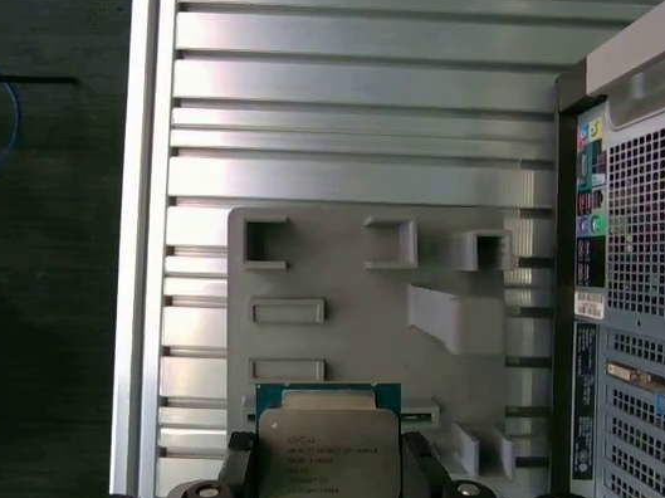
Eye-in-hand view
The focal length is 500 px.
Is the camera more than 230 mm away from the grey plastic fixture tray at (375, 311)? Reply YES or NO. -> YES
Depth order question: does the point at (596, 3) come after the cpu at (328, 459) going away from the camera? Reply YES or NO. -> YES
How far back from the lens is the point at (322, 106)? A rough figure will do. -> I'd say 399 mm.
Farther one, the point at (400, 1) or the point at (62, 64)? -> The point at (62, 64) is deeper.
